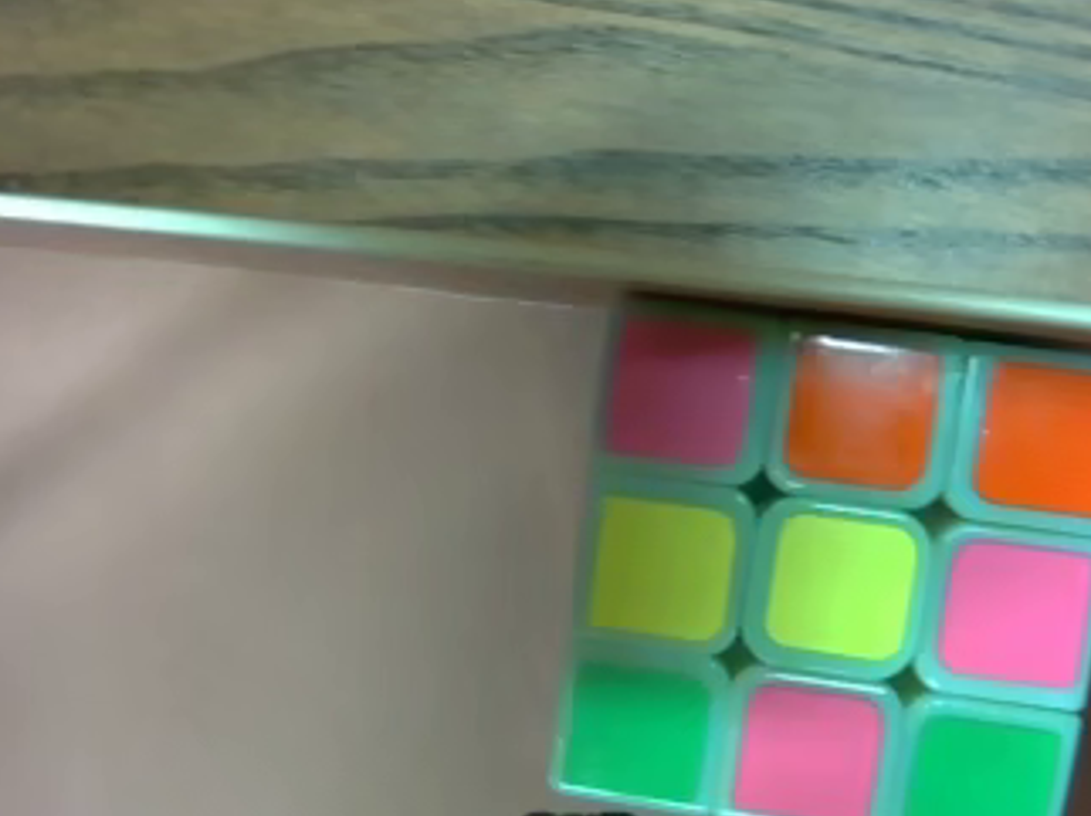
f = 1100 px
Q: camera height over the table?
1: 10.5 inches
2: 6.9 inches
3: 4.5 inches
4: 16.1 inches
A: 2: 6.9 inches
